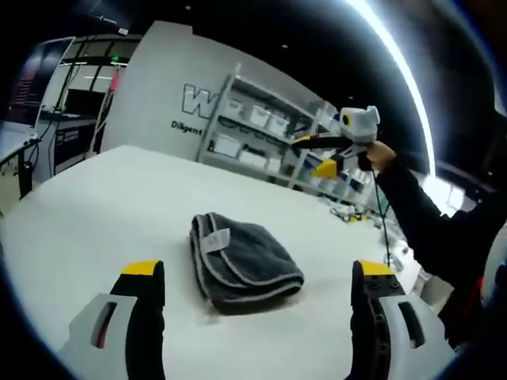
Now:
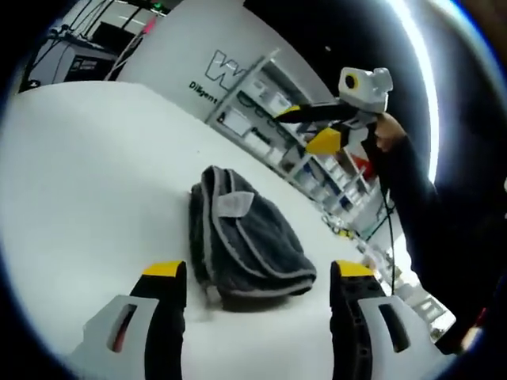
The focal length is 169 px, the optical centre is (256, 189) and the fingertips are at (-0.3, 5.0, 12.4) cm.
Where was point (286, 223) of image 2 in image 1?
[271, 239]
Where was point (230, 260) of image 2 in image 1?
[215, 281]
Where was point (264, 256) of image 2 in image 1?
[244, 272]
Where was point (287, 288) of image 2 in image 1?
[270, 292]
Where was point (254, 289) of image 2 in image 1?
[240, 297]
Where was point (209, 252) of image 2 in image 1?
[202, 277]
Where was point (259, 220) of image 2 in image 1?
[241, 245]
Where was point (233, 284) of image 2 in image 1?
[222, 296]
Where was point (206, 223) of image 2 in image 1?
[198, 259]
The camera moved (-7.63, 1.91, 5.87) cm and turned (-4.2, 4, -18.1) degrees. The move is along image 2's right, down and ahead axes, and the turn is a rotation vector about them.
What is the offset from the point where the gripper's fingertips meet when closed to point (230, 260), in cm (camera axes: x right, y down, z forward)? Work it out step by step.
Match in image 1: (215, 281)
Lens distortion: too large to triangulate
Estimated depth ≈ 14.1 cm
Right of the camera ≈ -2.3 cm
Down from the camera ≈ 6.4 cm
Offset = (right, down, depth) − fingertips = (-2.3, 6.4, 14.1) − (-0.3, 5.0, 12.4) = (-2.0, 1.4, 1.7) cm
Between the fingers? no
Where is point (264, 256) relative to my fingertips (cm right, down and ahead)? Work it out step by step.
Match in image 1: (244, 272)
Lens distortion: too large to triangulate
Estimated depth ≈ 17.1 cm
Right of the camera ≈ 0.9 cm
Down from the camera ≈ 7.1 cm
Offset = (right, down, depth) − fingertips = (0.9, 7.1, 17.1) − (-0.3, 5.0, 12.4) = (1.2, 2.1, 4.7) cm
Between the fingers? no
